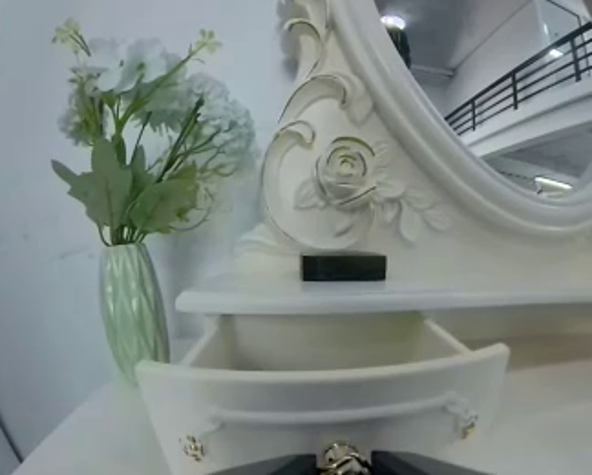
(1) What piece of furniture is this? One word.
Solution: Vanity
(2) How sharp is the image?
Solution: Slightly soft and blurry
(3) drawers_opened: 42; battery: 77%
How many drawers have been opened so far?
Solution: 42 drawers have been opened so far.
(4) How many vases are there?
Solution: There is one vase.
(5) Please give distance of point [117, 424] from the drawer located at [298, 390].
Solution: 17.4cm
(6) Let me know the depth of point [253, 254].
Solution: 29.1cm
